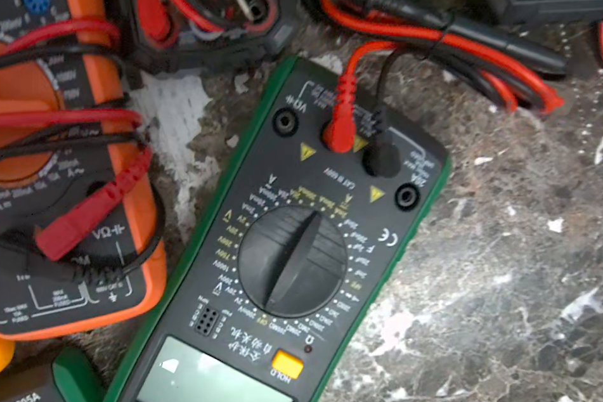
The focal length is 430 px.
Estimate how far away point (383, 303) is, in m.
0.206
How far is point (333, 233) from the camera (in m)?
0.170
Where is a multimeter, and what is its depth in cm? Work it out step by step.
Location: (312, 217)
Endpoints: (195, 233), (360, 322)
Apparent size = sqrt((360 - 195)^2 + (322 - 233)^2) = 187 px
Real size ≈ 7.7 cm
Depth = focal length * real size / apparent size = 430 * 7.7 / 187 = 17.7 cm
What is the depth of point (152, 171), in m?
0.189
